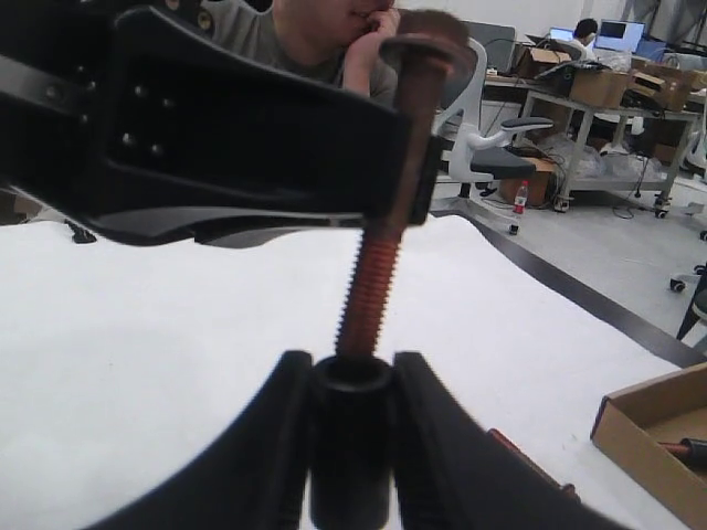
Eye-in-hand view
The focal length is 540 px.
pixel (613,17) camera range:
542.5 cm
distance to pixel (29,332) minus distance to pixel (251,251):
-19.6 cm
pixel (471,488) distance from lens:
6.9 cm
